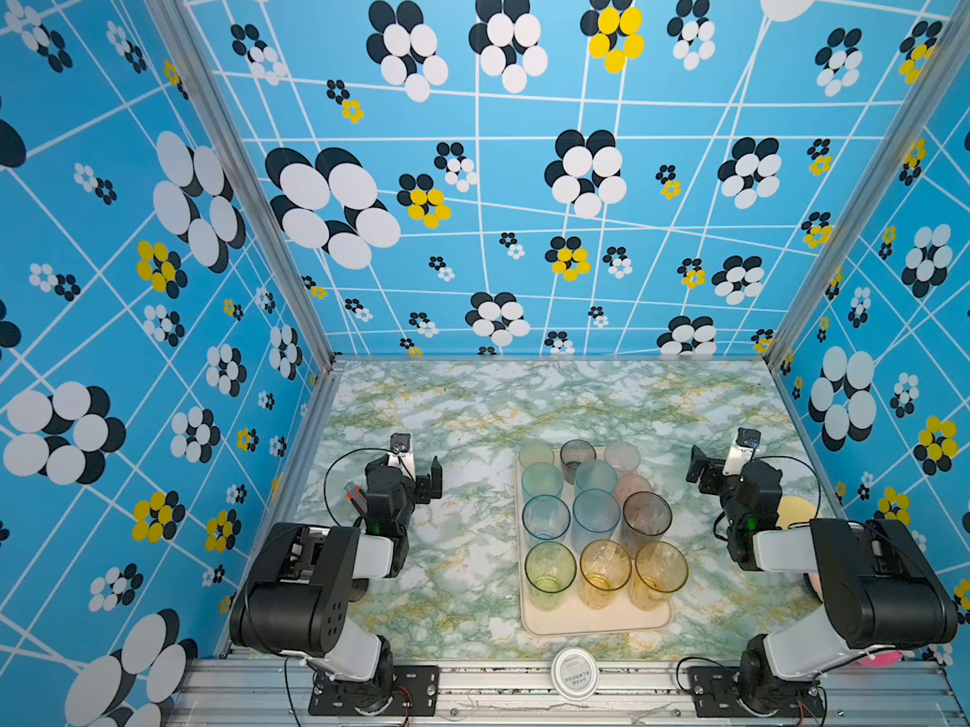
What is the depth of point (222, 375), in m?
0.859
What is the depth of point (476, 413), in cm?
111.6
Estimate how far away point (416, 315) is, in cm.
117.7
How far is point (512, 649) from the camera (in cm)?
79.8
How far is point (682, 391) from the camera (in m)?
1.160
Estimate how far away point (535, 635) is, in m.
0.802
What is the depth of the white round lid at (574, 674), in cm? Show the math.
Opposite edges: (555, 693), (592, 656)
Physical size ≈ 7.5 cm
Size in pixels = sqrt((592 - 555)^2 + (693 - 656)^2) = 52 px
Focal length ≈ 470 px
Depth = focal length * physical size / size in pixels = 470 * 7.5 / 52 = 67.8 cm
